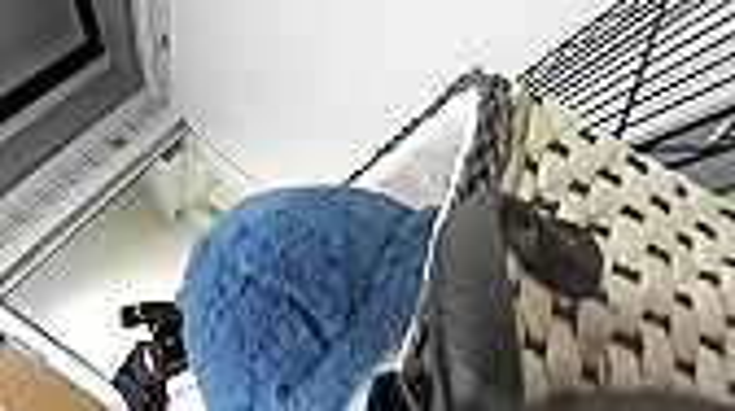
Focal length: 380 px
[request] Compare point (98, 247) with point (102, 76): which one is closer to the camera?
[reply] Point (102, 76).
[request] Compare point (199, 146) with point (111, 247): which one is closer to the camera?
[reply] Point (199, 146).
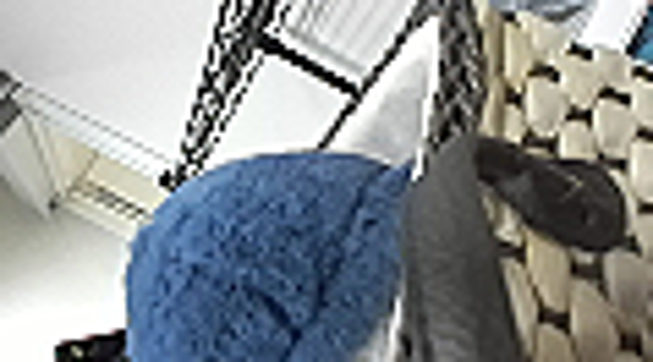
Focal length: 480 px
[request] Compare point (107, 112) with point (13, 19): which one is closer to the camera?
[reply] Point (13, 19).
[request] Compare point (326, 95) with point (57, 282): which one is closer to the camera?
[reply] Point (326, 95).
